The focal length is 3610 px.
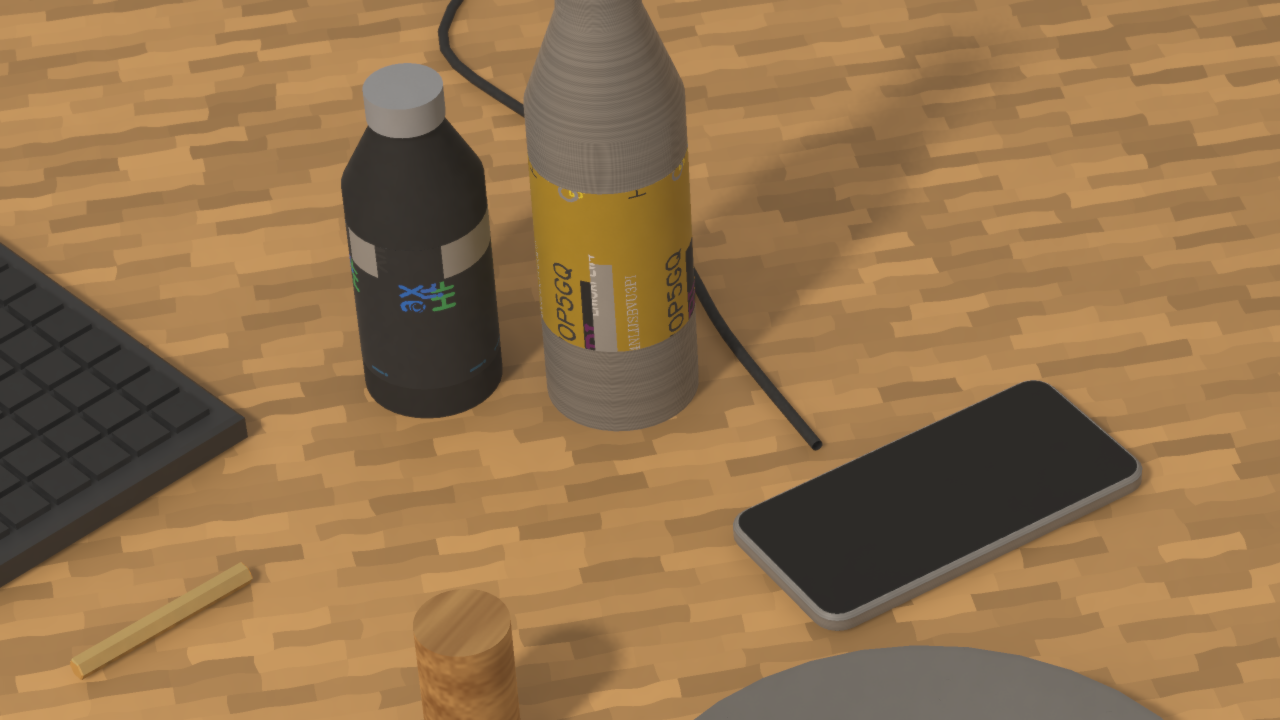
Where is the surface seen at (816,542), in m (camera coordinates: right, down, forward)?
(0.065, 0.067, 1.332)

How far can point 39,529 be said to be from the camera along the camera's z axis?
1.350 m

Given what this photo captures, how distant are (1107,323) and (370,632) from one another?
1.077 feet

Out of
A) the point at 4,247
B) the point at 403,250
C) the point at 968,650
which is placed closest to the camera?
the point at 968,650

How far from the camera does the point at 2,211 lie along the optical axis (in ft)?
5.014

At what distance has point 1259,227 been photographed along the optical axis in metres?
1.479

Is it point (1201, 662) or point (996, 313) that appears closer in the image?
point (1201, 662)

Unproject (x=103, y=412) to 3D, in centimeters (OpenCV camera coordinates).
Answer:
(-20.8, 2.0, 139.6)

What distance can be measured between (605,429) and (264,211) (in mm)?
208

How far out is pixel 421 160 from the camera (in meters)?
1.345

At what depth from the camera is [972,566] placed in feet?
4.350

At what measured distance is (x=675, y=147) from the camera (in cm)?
133.0

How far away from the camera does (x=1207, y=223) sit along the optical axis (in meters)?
1.483

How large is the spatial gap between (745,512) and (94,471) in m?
0.248

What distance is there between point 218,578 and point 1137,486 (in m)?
0.345

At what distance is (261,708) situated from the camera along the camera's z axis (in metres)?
1.291
